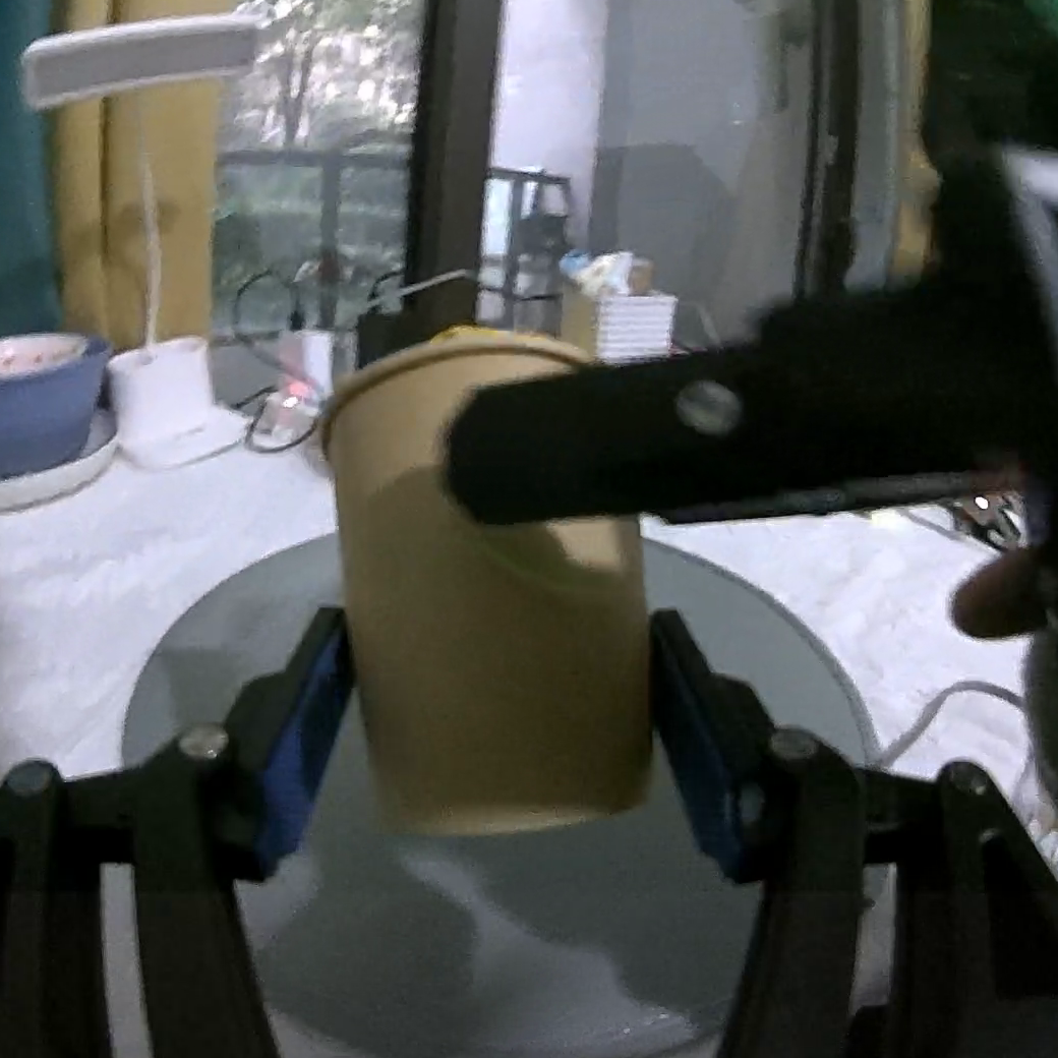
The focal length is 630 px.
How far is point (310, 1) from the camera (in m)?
0.519
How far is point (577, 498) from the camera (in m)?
0.073
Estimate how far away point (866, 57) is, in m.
0.990
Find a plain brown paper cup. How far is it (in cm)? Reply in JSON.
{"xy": [486, 582], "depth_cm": 9.4}
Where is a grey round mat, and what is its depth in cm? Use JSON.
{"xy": [753, 624], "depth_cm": 30.1}
